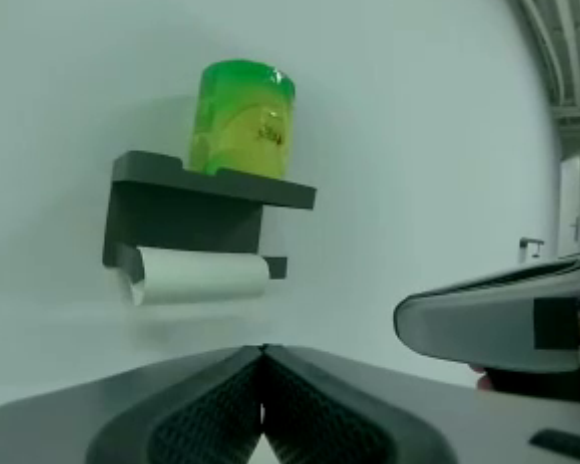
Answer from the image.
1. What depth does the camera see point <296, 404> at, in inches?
3.5
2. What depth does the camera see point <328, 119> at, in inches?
15.9
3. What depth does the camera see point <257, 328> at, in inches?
14.5
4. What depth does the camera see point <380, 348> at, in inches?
21.8
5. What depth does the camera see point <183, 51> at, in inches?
10.5
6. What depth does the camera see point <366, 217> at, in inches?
18.8
